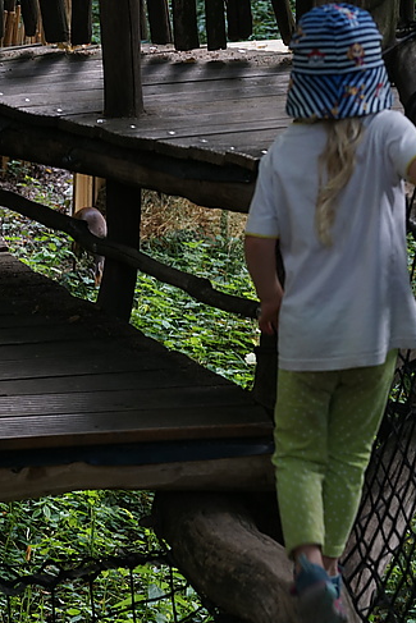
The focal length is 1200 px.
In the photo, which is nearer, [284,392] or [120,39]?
[284,392]

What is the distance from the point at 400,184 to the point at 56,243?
7.18 m

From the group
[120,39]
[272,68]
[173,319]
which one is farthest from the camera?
[173,319]

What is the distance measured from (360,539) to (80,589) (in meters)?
3.44

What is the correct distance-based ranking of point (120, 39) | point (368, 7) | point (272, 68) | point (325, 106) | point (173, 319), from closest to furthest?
point (325, 106)
point (368, 7)
point (120, 39)
point (272, 68)
point (173, 319)

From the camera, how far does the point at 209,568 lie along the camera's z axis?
2.74 meters

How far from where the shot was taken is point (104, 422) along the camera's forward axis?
297 cm

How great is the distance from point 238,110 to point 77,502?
339cm

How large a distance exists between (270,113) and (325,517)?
1.75 meters

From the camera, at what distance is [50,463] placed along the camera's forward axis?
2949 mm

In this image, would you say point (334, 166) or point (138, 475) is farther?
point (138, 475)

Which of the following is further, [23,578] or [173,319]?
[173,319]

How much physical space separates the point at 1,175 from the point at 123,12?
6.66 meters

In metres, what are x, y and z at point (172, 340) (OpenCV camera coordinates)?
(-0.23, 0.19, 7.66)

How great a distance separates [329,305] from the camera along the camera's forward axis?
2254 mm

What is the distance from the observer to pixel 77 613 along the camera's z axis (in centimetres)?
580

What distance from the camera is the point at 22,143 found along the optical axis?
427 cm

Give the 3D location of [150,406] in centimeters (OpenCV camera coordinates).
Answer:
(-15, 24, 309)

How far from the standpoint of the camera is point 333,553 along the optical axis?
2.39 meters

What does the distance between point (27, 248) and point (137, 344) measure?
572cm

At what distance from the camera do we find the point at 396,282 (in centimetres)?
229

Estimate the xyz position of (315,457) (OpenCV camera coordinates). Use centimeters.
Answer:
(21, 29, 235)

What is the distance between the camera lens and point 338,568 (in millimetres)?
2486
